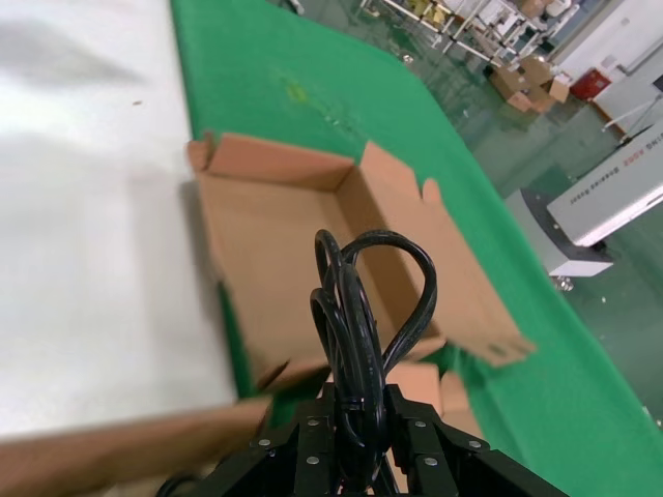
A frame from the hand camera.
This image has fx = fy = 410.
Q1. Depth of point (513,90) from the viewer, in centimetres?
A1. About 442 centimetres

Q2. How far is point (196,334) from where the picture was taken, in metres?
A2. About 0.33 metres

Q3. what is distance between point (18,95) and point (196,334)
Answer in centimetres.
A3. About 29 centimetres

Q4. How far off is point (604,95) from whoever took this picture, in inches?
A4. About 239 inches

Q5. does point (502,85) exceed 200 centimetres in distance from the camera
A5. Yes

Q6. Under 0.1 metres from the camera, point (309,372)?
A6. No

